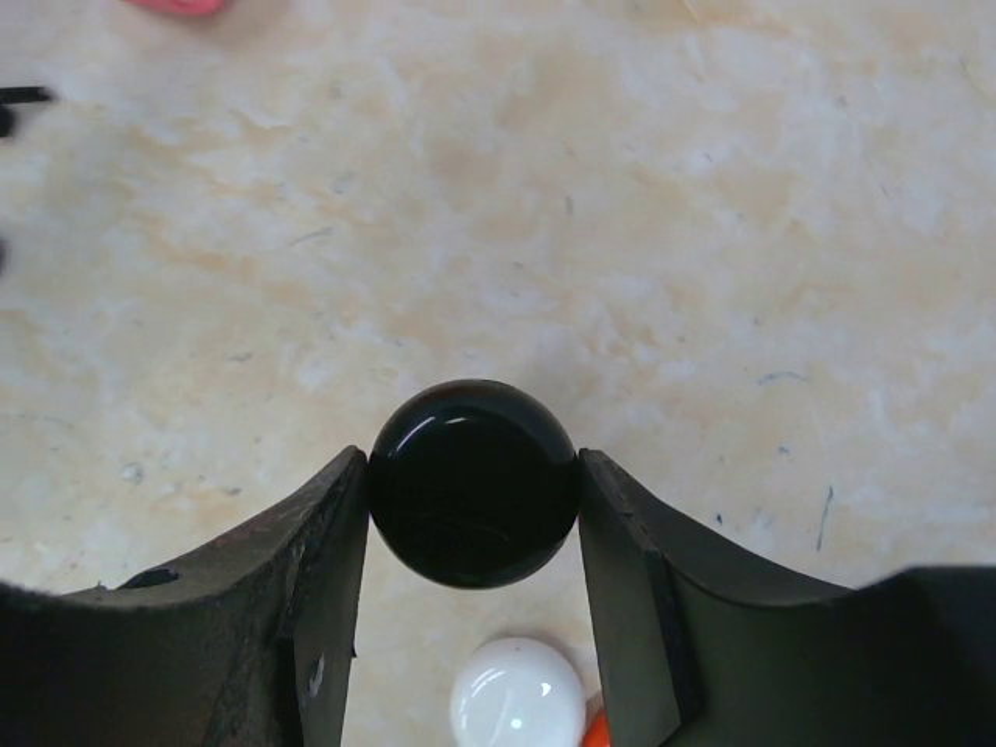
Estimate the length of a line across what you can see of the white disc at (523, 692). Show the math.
Actual size ≈ 4.7 cm
Edges: (453, 692), (582, 692)
Size in the image = 582 - 453 = 129 px
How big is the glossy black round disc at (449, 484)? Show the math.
Actual size ≈ 4.6 cm
Edges: (369, 484), (579, 484)
Size in the image = 579 - 369 = 210 px
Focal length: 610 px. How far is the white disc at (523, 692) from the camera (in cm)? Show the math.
Depth = focal length × actual size / size in the image = 610 × 4.7 / 129 = 22.2 cm
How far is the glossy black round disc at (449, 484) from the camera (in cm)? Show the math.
Depth = focal length × actual size / size in the image = 610 × 4.6 / 210 = 13.4 cm
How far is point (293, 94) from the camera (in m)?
0.246
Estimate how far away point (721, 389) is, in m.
0.231
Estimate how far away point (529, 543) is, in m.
0.133
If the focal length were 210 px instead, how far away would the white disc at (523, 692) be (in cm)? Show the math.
Depth = focal length × actual size / size in the image = 210 × 4.7 / 129 = 7.7 cm
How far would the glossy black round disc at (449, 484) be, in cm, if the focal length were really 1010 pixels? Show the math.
Depth = focal length × actual size / size in the image = 1010 × 4.6 / 210 = 22.1 cm
